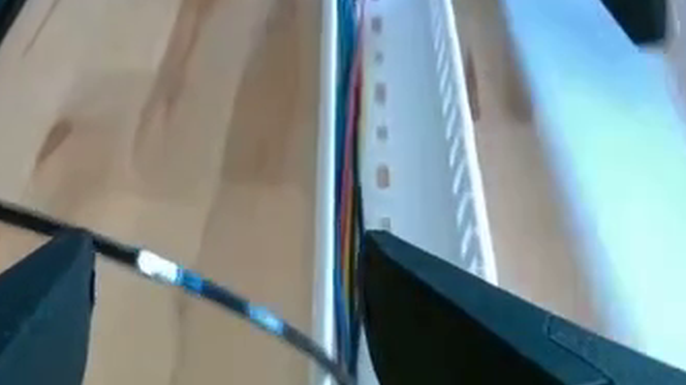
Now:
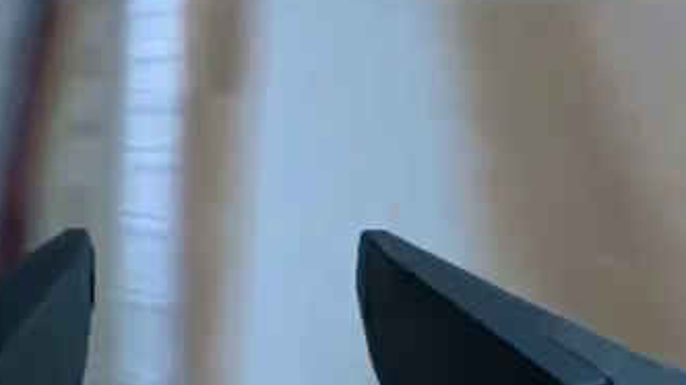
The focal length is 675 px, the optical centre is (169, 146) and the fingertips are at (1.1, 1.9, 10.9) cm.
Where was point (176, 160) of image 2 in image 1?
[471, 152]
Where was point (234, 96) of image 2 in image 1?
[531, 125]
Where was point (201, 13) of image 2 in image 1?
[480, 69]
